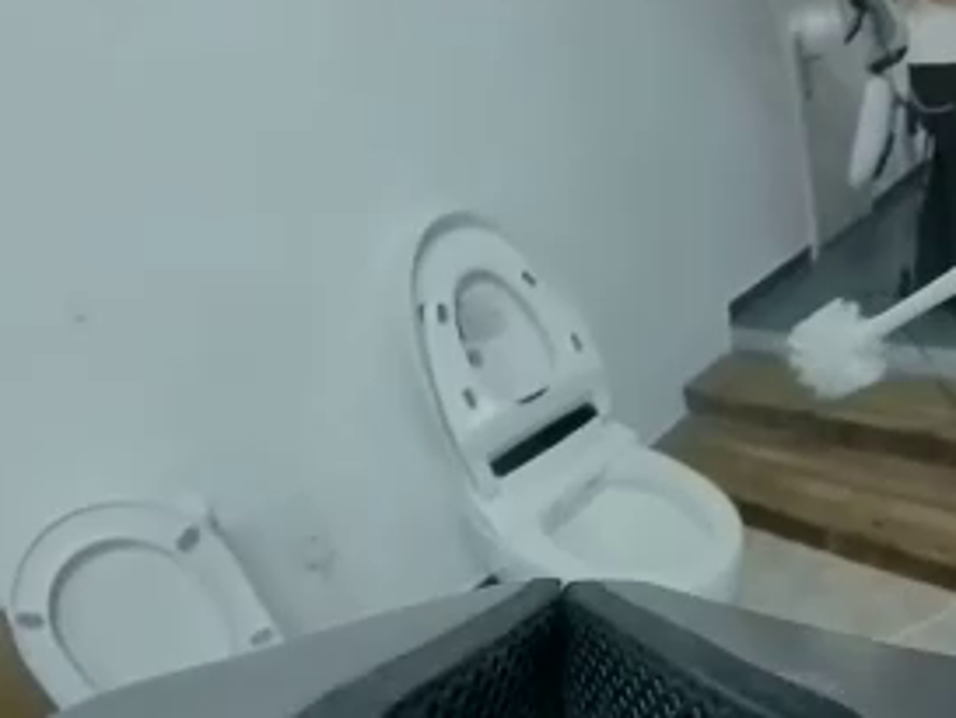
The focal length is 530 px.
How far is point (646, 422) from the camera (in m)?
1.780
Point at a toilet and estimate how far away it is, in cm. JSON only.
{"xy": [562, 492], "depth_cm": 112.7}
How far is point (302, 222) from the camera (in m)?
1.011
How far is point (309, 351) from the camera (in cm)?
104.0
